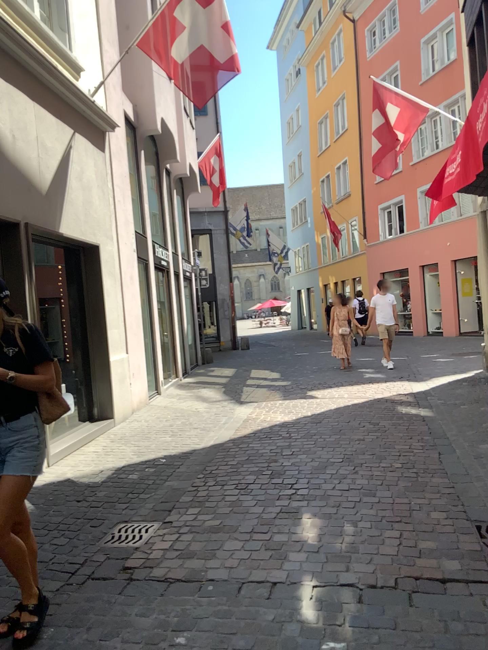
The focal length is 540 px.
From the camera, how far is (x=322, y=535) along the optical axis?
324cm

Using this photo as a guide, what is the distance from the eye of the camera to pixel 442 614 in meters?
2.37

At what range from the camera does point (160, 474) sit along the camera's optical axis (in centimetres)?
472

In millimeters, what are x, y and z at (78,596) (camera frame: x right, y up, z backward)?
(-862, -1421, -2799)

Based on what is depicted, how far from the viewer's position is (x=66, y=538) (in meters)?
3.51

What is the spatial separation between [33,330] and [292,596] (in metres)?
1.78

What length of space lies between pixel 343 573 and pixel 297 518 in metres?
0.78

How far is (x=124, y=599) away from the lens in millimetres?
2715

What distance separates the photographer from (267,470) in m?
4.59

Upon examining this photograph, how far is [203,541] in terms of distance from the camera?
331cm

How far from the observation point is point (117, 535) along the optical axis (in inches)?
137

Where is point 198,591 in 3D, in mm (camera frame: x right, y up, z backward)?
(-235, -1353, -2715)

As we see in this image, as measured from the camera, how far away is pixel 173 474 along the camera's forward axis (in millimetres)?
4703

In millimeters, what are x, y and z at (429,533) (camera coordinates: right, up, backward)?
(1108, -1262, -3238)
